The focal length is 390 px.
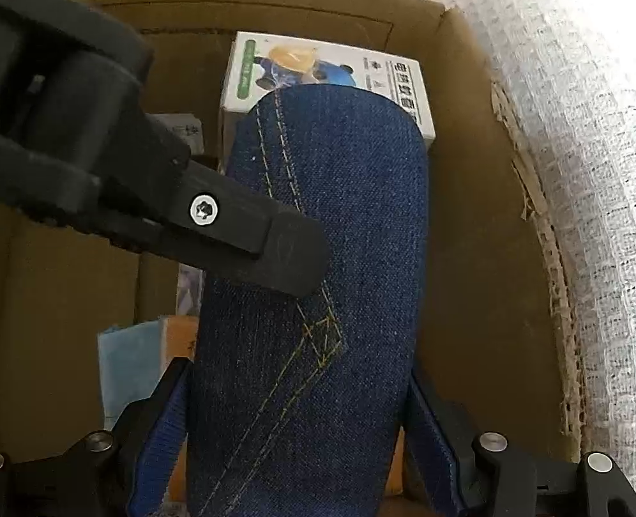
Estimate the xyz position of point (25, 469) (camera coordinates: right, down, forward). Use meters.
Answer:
(-0.062, 0.046, 0.058)

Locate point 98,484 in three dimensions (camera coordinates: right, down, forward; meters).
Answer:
(-0.042, 0.044, 0.059)

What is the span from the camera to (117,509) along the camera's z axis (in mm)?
58

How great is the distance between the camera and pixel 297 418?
9.8cm

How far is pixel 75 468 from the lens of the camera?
0.060m

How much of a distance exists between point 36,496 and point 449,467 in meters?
0.087

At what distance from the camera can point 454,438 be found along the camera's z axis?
79mm

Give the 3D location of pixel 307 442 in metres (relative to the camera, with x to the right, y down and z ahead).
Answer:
(-0.002, 0.049, 0.098)

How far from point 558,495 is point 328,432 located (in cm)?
6.2

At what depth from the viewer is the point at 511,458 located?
0.069m

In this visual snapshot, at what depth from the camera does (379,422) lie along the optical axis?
100 mm

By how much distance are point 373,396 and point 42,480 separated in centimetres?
8.4

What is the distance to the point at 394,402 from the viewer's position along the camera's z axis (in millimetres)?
102

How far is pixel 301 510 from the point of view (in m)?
0.096

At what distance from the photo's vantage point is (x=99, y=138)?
36 mm
